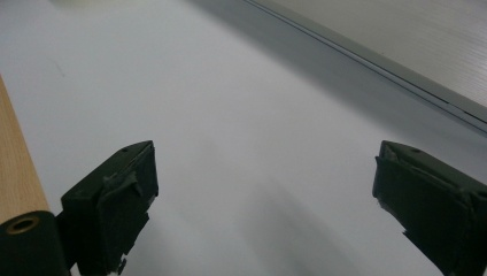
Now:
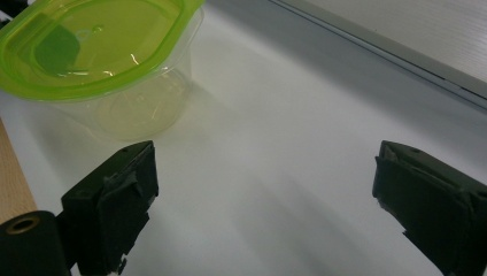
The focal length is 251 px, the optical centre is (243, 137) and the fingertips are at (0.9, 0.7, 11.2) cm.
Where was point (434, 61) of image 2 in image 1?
[438, 85]
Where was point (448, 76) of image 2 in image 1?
[452, 100]
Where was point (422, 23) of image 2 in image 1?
[426, 48]
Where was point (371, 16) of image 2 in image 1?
[378, 39]
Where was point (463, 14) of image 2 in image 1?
[465, 41]
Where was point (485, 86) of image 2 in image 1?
[486, 111]
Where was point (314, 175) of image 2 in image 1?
[312, 180]
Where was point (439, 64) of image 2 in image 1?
[443, 89]
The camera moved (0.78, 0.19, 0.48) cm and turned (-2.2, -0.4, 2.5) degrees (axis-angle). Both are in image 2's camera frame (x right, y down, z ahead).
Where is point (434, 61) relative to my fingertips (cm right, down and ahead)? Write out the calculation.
Match in image 1: (438, 85)
Lens distortion: small
With the camera's turn undone = (438, 85) rotated by (2.2, 0.4, -2.5) degrees = (440, 66)
Disparity in x = 440 − 434 = 6 px, too small to triangulate
Depth ≈ 16.3 cm
Right of the camera ≈ 12.6 cm
Down from the camera ≈ -5.0 cm
From the fingertips = (right, down, depth) − fingertips = (12.6, -5.0, 16.3) − (0.9, 0.7, 11.2) = (11.7, -5.7, 5.1) cm
Would closing now pinch that exact spot? no
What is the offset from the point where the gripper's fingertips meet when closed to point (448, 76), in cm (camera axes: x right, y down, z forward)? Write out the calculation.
Match in image 1: (452, 100)
Lens distortion: small
With the camera's turn undone = (452, 100) rotated by (2.2, 0.4, -2.5) degrees = (454, 81)
Disparity in x = 454 − 448 = 6 px, too small to triangulate
Depth ≈ 16.1 cm
Right of the camera ≈ 13.4 cm
Down from the camera ≈ -4.0 cm
From the fingertips = (right, down, depth) − fingertips = (13.4, -4.0, 16.1) − (0.9, 0.7, 11.2) = (12.5, -4.7, 4.9) cm
Would closing now pinch that exact spot? no
